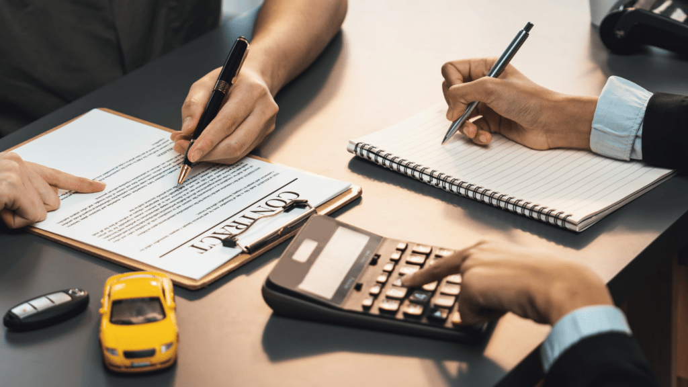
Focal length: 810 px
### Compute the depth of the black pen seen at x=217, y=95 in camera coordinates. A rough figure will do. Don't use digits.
seventy-eight centimetres

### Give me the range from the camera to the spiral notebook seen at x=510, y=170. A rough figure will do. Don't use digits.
seventy-five centimetres

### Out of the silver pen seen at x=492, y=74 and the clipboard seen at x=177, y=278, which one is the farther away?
the silver pen

